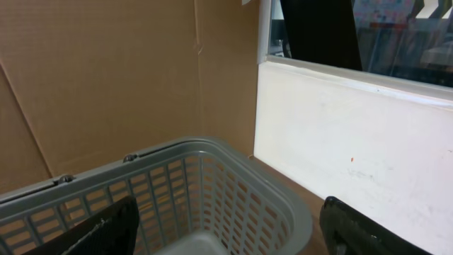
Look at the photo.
- The distance from the gripper fingertips to the grey basket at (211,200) is what? I need it in centimeters. Leave out the unit.
= 42.3
